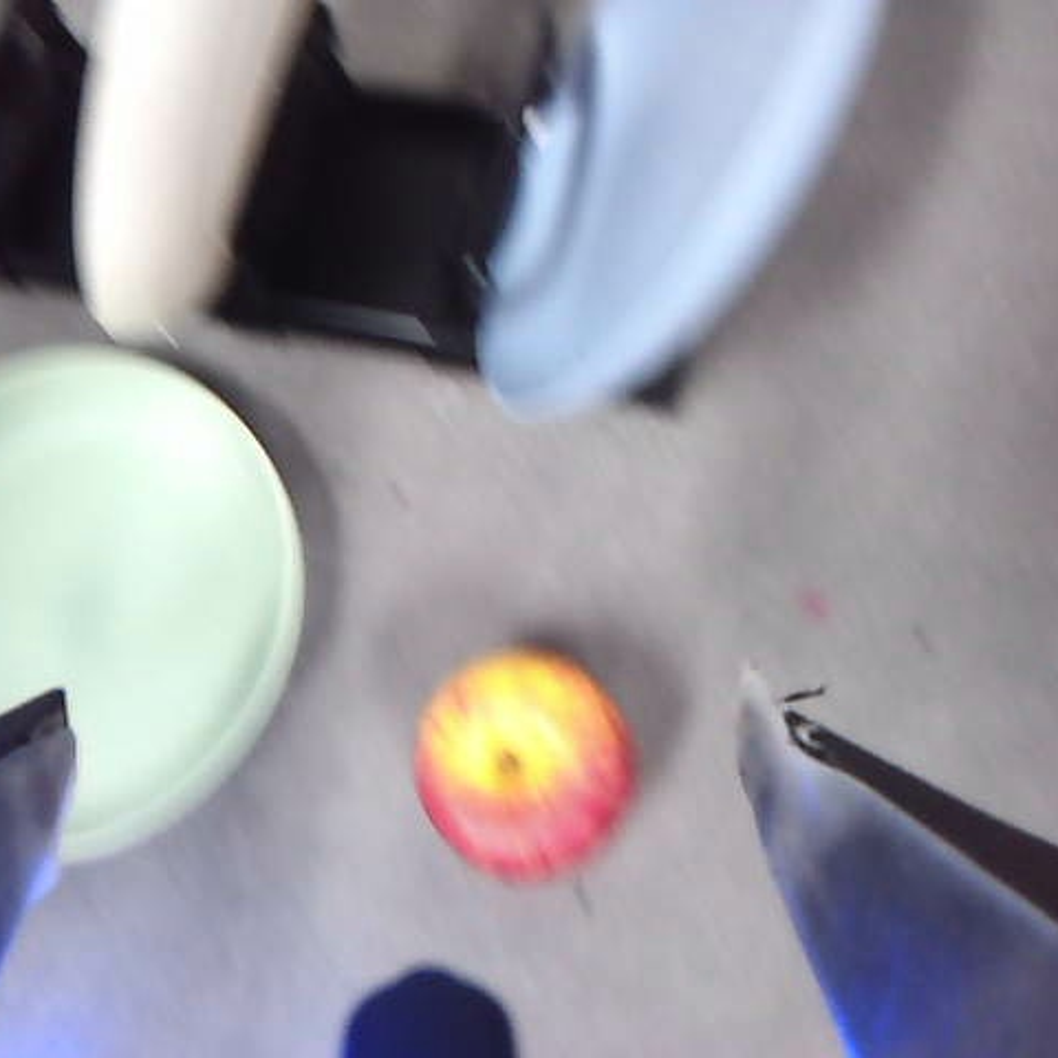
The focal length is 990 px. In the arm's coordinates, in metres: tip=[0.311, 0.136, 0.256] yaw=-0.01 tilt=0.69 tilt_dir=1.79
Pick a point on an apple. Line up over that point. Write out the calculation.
Apple: pixel (525, 750)
Where the gripper would land: (516, 779)
Offset right in the picture: about 0.003 m
Offset up in the picture: about 0.008 m
Picture right, in the arm's axes = (cos(yaw), sin(yaw)) = (cos(-0.01), sin(-0.01)) = (1.000, -0.010)
Picture up, in the arm's axes = (-sin(yaw), cos(yaw)) = (0.010, 1.000)
Move = offset right * picture right + offset up * picture up = 0.003 * (1.000, -0.010) + 0.008 * (0.010, 1.000) = (0.003, 0.008) m
New position = tip + move = (0.311, 0.136) + (0.003, 0.008) = (0.314, 0.144) m
Length of the move = sqrt(0.003^2 + 0.008^2) = 0.009 m
Lined up before the move (within 0.02 m)? 0.009 < 0.02, so yes
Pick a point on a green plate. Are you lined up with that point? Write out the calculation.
Green plate: pixel (76, 527)
Where the gripper would land: (516, 779)
Offset right in the picture: about -0.186 m
Offset up in the picture: about 0.105 m
Picture right, in the arm's axes = (cos(yaw), sin(yaw)) = (cos(-0.01), sin(-0.01)) = (1.000, -0.010)
Picture up, in the arm's axes = (-sin(yaw), cos(yaw)) = (0.010, 1.000)
Move = offset right * picture right + offset up * picture up = -0.186 * (1.000, -0.010) + 0.105 * (0.010, 1.000) = (-0.185, 0.107) m
New position = tip + move = (0.311, 0.136) + (-0.185, 0.107) = (0.126, 0.243) m
Length of the move = sqrt((-0.185)^2 + 0.107^2) = 0.214 m
Lined up (within 0.02 m)? 0.214 >= 0.02, so no
